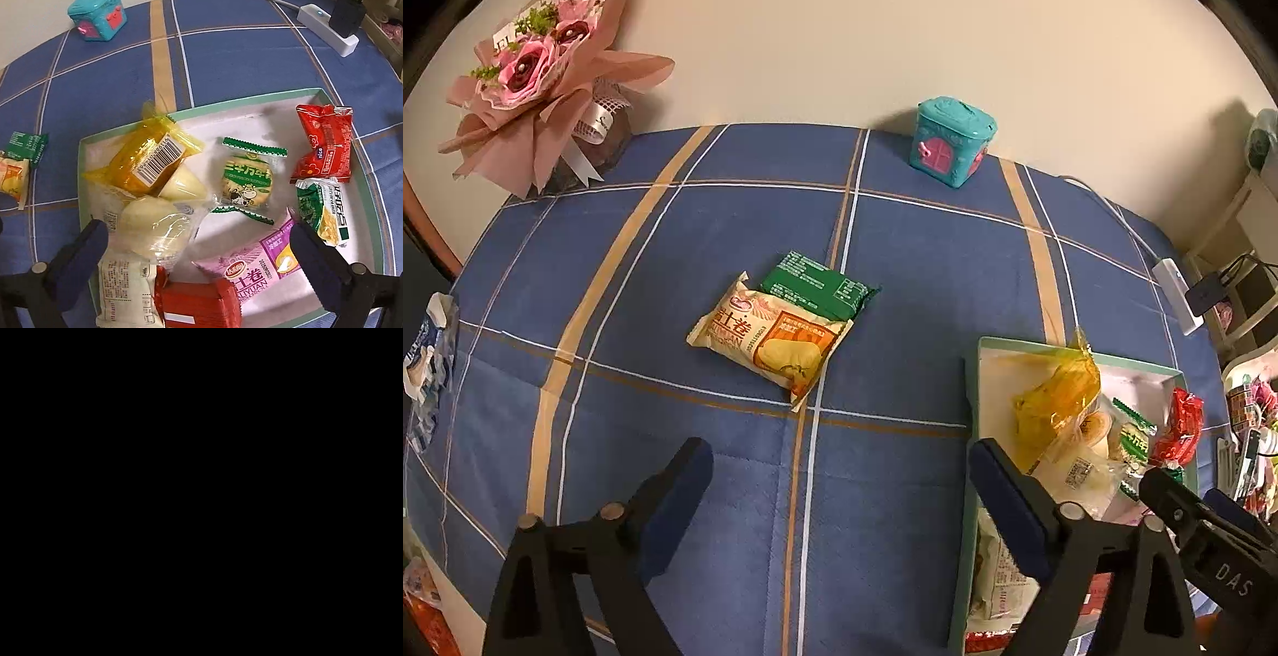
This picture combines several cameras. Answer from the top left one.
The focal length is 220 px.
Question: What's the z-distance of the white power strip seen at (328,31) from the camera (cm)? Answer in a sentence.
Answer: From the viewpoint of this photo, the white power strip seen at (328,31) is 26.5 cm away.

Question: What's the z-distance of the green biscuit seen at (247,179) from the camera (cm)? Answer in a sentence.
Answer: From the viewpoint of this photo, the green biscuit seen at (247,179) is 19.8 cm away.

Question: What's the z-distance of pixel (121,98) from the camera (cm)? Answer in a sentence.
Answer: From the viewpoint of this photo, pixel (121,98) is 26.6 cm away.

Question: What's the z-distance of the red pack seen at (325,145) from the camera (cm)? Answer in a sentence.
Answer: From the viewpoint of this photo, the red pack seen at (325,145) is 18.1 cm away.

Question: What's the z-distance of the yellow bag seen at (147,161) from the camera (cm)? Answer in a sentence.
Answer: From the viewpoint of this photo, the yellow bag seen at (147,161) is 18.4 cm away.

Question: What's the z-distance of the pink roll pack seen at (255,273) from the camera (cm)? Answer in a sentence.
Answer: From the viewpoint of this photo, the pink roll pack seen at (255,273) is 15.9 cm away.

